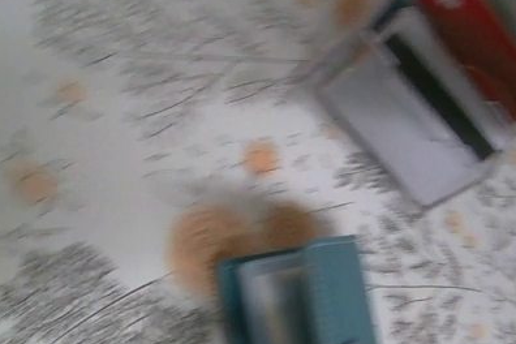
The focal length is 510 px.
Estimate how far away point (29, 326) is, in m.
0.19
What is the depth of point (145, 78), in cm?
22.6
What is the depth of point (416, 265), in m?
0.29
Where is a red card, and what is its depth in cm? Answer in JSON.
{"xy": [498, 64], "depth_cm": 25.8}
